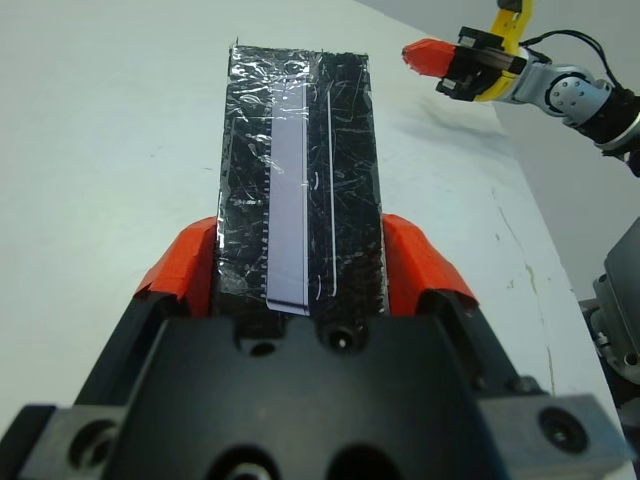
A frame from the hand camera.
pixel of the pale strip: (289, 199)
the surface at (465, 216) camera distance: 26 cm
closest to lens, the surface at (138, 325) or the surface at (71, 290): The surface at (138, 325)
